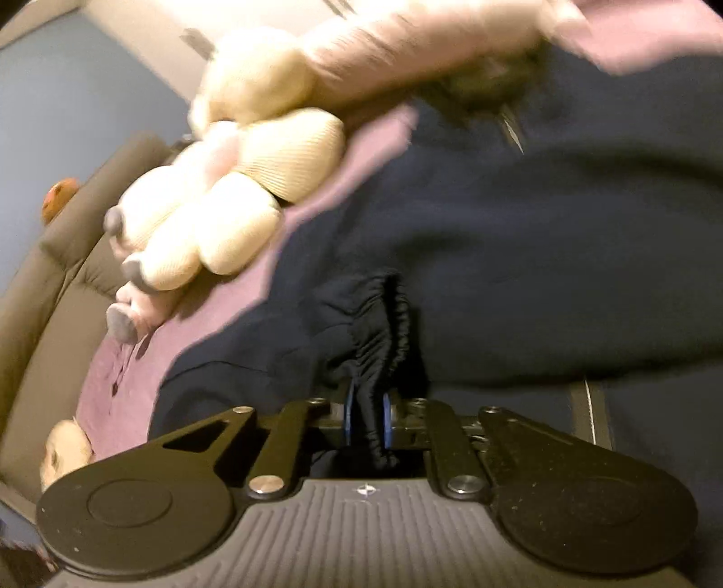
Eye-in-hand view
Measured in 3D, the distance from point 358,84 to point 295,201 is 209 mm.
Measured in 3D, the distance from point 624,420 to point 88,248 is 1575 mm.
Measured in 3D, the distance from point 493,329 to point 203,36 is 2387 mm.
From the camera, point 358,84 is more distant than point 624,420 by 352 mm.
